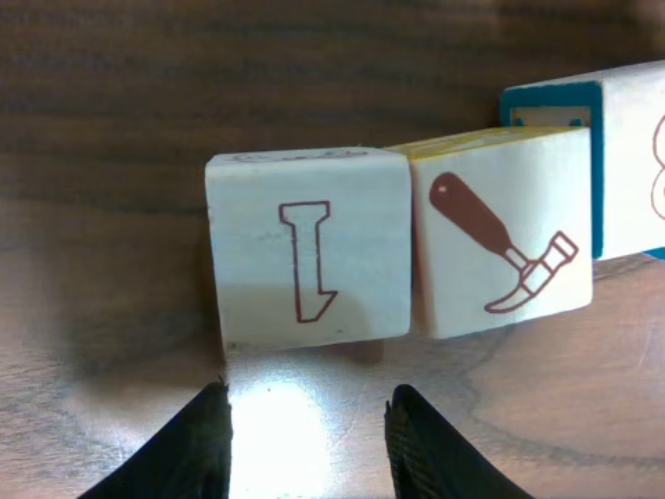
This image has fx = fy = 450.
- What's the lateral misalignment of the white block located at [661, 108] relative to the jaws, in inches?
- Right by 2.3 in
